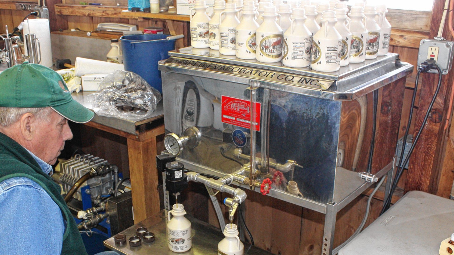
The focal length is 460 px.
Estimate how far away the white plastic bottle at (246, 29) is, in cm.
141.1
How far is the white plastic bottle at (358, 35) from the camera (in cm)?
136.0
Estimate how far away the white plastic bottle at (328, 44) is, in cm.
126.1
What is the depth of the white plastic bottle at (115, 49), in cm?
250.4
